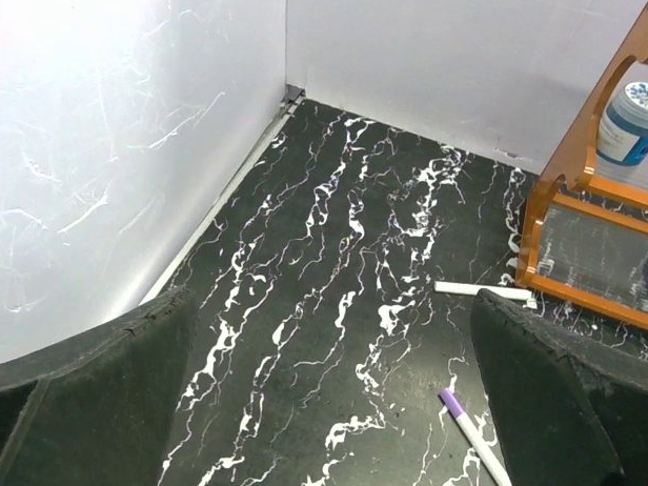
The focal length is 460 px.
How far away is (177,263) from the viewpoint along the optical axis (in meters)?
0.557

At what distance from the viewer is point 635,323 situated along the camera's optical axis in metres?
0.531

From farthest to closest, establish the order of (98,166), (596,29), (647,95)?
(596,29), (647,95), (98,166)

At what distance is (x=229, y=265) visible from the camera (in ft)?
1.844

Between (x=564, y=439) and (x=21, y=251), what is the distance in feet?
1.276

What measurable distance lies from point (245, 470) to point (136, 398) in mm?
363

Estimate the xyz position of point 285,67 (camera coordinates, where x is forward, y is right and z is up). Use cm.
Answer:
(77.2, -6.4, 29.7)

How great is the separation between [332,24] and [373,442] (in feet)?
1.919

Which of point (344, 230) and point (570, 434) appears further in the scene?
point (344, 230)

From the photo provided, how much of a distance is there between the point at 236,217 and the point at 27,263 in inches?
10.88

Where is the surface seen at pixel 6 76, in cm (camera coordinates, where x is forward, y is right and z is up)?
(29.6, -20.3, 10.7)

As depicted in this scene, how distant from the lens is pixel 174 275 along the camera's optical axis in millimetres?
547

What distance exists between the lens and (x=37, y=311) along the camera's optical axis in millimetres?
391

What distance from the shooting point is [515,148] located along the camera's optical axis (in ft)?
2.363

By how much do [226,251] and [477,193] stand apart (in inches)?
14.79

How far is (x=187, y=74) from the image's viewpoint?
492 millimetres

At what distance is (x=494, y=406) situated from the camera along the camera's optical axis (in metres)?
0.126

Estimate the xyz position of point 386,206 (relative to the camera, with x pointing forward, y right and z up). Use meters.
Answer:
(0.642, 0.089, 0.051)

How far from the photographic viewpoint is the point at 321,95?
79.3 centimetres

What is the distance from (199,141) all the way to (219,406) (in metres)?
0.313

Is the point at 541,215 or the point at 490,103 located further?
the point at 490,103

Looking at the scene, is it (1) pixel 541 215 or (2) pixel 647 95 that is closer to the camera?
(2) pixel 647 95

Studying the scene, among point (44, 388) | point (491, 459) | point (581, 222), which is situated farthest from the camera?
point (581, 222)
